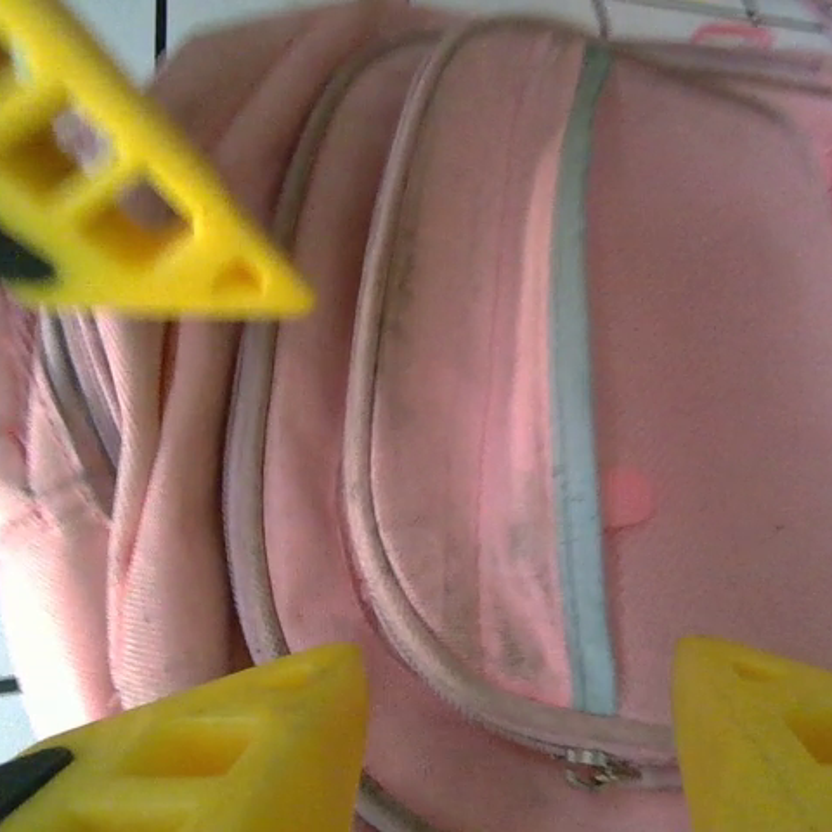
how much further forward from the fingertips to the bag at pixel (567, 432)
About 66 millimetres.
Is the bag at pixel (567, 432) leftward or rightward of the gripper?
I'm going with right.
